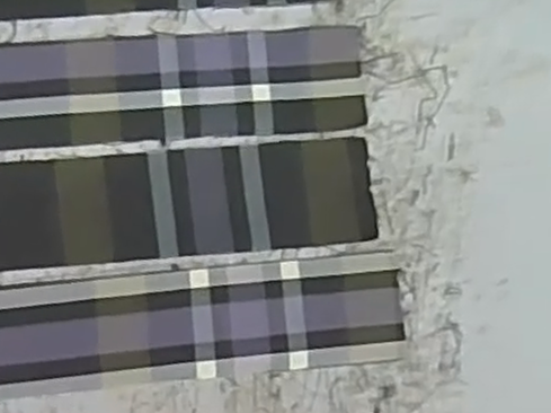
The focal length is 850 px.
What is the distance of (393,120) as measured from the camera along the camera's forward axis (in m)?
0.269

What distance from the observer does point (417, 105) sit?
271 millimetres

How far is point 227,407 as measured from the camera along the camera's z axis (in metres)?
0.248

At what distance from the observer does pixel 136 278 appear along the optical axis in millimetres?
244

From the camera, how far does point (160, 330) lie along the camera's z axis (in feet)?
0.798

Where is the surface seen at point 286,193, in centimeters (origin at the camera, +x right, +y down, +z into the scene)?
(0.3, -0.4, 25.8)

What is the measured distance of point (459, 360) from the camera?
0.265 metres

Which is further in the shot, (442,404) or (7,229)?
(442,404)

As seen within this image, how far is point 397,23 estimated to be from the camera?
27.1 centimetres

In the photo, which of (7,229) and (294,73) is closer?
(7,229)

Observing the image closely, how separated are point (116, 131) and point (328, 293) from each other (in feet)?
0.259

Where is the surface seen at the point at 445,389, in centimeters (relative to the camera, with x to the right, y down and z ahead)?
(4.9, 5.4, 26.2)

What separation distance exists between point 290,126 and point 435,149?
0.046m

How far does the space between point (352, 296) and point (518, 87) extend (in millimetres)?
83

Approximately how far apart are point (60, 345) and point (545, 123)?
0.163m

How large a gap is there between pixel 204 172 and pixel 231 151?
1.0 centimetres

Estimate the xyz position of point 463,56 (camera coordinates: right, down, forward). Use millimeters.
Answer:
(57, -46, 275)

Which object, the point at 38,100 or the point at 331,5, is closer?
the point at 38,100

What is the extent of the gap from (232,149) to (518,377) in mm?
108

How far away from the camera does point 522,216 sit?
275mm

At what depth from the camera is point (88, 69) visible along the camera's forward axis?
246mm
